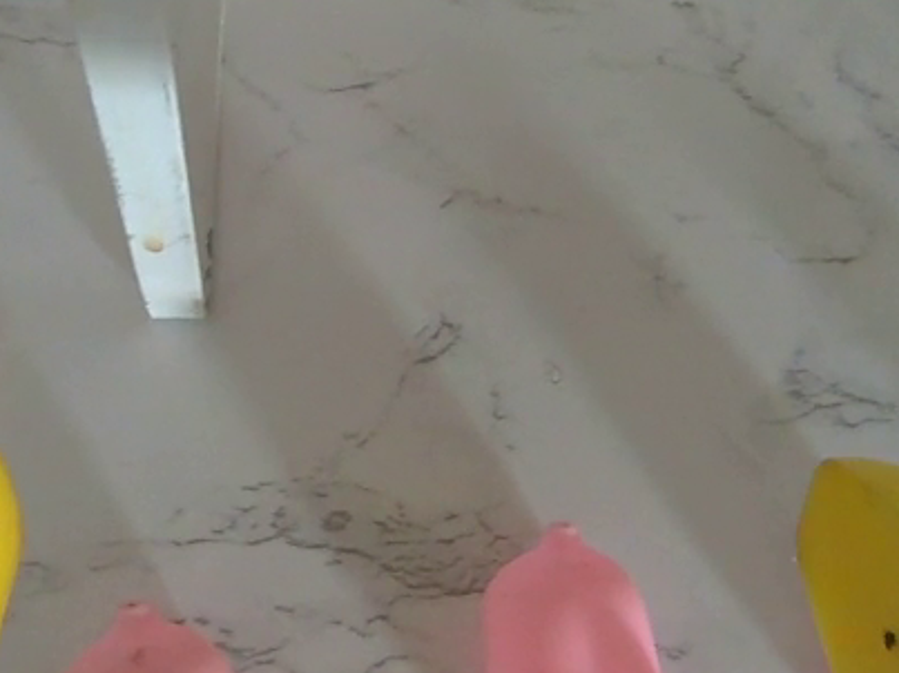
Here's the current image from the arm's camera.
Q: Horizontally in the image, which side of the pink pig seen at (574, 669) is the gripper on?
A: left
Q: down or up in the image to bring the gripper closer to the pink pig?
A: down
